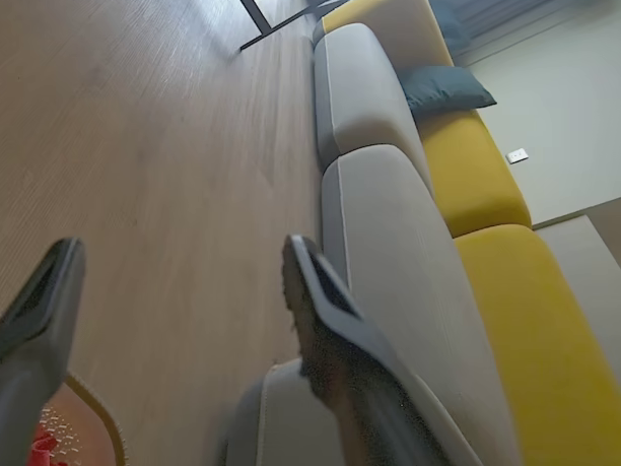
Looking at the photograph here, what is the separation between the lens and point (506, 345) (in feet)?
5.70

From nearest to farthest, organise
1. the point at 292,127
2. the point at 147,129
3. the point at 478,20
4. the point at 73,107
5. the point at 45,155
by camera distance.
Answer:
the point at 45,155, the point at 73,107, the point at 147,129, the point at 292,127, the point at 478,20

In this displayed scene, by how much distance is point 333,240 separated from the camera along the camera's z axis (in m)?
1.61

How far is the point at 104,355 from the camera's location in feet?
2.17

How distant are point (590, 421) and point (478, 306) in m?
0.47

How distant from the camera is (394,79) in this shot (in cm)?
245.5

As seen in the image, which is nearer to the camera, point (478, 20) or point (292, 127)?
point (292, 127)

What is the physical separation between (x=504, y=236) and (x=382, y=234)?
71.7 centimetres

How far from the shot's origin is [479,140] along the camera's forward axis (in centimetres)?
245.0

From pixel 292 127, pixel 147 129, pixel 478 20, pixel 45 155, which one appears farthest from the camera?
pixel 478 20

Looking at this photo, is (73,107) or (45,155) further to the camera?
(73,107)

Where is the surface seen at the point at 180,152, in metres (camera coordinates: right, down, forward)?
(-0.280, -0.173, 1.044)

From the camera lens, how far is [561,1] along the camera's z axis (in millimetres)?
3426

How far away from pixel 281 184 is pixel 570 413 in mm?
998

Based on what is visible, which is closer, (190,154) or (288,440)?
(288,440)

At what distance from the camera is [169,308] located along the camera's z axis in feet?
2.74

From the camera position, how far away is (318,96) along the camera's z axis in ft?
7.45

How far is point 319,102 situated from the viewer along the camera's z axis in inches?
88.42

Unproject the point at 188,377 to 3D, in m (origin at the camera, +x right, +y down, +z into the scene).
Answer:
(-0.202, 0.240, 0.824)

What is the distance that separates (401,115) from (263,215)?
3.348ft

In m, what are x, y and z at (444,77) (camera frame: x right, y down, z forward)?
(0.689, -0.818, 2.754)

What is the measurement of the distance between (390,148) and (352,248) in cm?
45.2

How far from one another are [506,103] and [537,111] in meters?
0.21
